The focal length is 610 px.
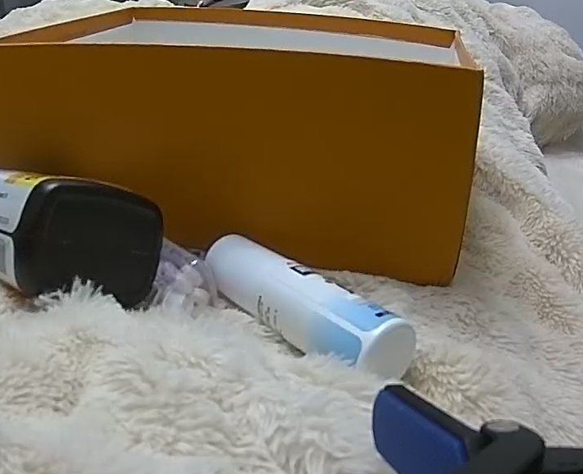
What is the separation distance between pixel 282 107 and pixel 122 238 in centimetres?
8.6

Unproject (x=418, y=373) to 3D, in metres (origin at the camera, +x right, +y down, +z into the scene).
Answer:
(0.048, 0.050, 0.221)

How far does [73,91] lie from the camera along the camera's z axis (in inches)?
10.68

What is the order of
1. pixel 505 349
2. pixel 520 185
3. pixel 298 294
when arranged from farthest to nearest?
pixel 520 185 → pixel 505 349 → pixel 298 294

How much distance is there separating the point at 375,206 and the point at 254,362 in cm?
10.1

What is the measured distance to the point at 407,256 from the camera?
275mm

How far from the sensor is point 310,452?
0.538 ft

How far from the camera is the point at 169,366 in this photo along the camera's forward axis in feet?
0.611

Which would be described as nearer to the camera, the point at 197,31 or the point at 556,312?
the point at 556,312

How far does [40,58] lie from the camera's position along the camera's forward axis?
0.266 m

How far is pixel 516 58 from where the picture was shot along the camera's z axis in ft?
2.407

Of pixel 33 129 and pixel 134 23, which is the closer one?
pixel 33 129

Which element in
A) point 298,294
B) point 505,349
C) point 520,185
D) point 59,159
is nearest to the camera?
point 298,294

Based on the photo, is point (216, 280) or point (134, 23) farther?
point (134, 23)

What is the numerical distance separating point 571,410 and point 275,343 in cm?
12.6

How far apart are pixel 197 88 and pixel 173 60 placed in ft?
0.053

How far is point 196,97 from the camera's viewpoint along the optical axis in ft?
0.852

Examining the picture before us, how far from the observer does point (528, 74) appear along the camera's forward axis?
28.75 inches

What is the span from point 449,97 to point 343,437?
14.2 cm

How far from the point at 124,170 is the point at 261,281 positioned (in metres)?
0.097

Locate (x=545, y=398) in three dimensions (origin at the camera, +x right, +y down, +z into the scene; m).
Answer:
(0.105, 0.064, 0.227)

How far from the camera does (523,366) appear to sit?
9.56 inches

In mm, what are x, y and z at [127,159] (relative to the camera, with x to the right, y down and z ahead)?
(-77, -37, 282)
